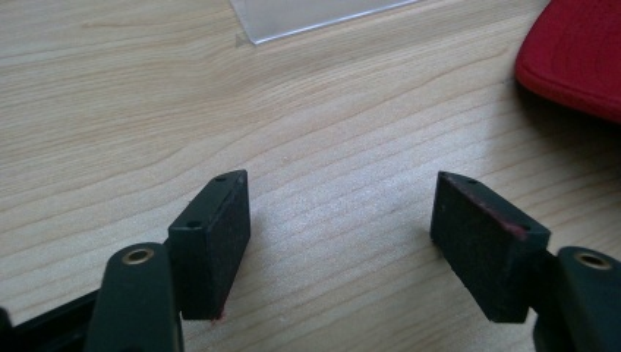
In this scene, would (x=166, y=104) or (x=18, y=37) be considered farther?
(x=18, y=37)

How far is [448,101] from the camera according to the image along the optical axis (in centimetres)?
13.6

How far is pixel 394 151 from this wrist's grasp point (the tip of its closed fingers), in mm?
30

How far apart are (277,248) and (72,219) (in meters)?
0.073

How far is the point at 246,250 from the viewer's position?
10.4cm

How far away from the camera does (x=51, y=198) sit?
0.372 feet

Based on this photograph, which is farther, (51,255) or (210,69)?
(210,69)

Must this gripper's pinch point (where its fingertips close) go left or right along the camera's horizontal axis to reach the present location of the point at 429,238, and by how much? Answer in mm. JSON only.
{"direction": "right", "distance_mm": 30}

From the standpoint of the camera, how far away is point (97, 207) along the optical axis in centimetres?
11.2

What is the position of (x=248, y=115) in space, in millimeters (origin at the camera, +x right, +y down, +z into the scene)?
(-27, -26, 132)

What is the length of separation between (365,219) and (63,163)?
0.381 ft

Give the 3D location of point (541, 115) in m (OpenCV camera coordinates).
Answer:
(0.097, -0.026, 0.132)

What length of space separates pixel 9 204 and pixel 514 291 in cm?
15.7

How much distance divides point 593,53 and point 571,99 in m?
0.042

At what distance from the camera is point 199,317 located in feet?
0.223

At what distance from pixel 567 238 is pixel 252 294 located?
0.348ft

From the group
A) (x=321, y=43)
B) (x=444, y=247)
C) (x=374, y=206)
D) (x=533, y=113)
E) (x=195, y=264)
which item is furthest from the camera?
(x=321, y=43)

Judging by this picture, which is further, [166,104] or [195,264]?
[166,104]

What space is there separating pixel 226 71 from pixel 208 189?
85 mm

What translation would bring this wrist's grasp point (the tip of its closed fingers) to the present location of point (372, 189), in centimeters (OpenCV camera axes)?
(1.3, -0.1, 0.3)

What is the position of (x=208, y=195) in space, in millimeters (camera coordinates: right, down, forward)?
(-25, 4, 75)

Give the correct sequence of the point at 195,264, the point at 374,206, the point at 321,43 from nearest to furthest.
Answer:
1. the point at 195,264
2. the point at 374,206
3. the point at 321,43

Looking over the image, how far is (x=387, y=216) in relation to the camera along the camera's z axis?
0.360ft

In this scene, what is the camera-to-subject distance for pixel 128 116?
0.433ft

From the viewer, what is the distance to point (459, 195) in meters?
0.078

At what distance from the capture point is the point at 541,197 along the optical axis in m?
0.113

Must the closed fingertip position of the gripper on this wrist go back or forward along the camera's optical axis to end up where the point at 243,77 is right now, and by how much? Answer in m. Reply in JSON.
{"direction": "forward", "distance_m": 0.031}
